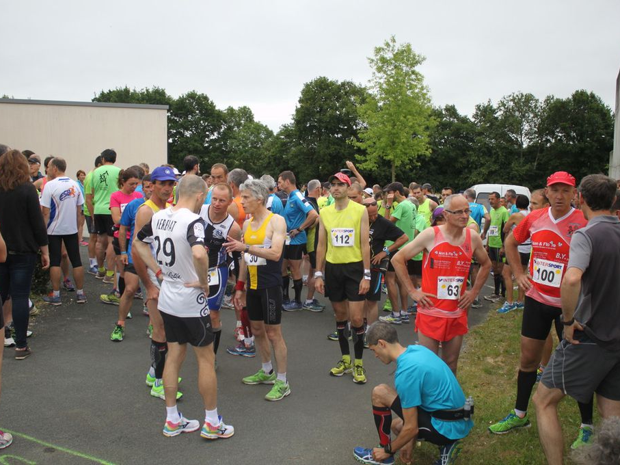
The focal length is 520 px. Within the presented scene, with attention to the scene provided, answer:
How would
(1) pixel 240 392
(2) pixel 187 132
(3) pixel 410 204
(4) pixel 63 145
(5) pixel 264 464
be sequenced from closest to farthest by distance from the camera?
(5) pixel 264 464
(1) pixel 240 392
(3) pixel 410 204
(4) pixel 63 145
(2) pixel 187 132

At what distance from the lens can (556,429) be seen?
3404 millimetres

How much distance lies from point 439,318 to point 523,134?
58.0 m

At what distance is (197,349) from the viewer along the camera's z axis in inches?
162

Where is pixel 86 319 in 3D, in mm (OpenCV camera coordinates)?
(-3244, 1254, 7407)

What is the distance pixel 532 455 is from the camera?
393 centimetres

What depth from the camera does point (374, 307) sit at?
20.2ft

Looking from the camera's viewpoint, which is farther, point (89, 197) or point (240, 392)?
point (89, 197)

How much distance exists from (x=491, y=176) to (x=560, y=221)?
2007 inches

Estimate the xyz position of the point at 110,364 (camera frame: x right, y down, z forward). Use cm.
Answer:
(-227, 151, 582)

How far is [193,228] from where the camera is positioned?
391 cm

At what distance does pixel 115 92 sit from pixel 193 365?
213 feet

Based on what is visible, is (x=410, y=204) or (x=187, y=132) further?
(x=187, y=132)

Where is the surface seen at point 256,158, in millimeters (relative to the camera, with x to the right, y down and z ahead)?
(-6981, -9702, 67285)

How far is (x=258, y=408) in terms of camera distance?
16.0ft

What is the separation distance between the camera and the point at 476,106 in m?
62.3

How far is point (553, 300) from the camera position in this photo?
14.0 feet

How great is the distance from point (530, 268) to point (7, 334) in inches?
234

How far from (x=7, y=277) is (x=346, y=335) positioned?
3850 millimetres

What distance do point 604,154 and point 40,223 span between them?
53.9 metres

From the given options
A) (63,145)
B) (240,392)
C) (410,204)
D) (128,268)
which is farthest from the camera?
(63,145)

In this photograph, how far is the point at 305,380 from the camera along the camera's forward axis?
5657mm

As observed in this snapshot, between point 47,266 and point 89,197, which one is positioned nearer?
point 47,266
